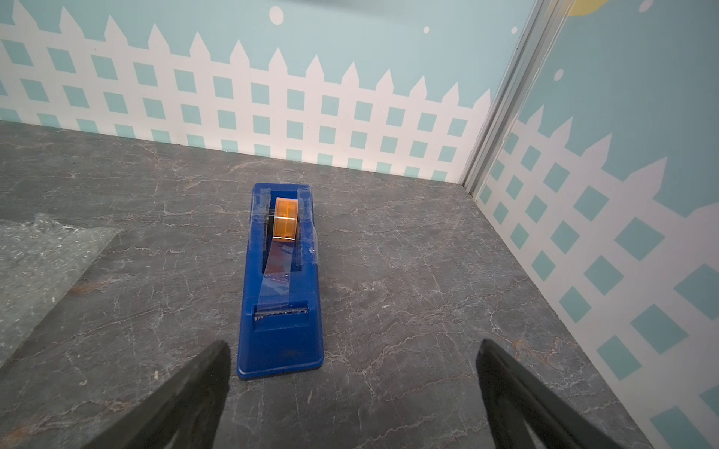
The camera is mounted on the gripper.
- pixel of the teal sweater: Not in frame.
- nearest to cam (the blue boxy tape dispenser|the surface at (551,100)): The blue boxy tape dispenser.
- measured distance the surface at (74,338) to the surface at (375,367): 0.222 m.
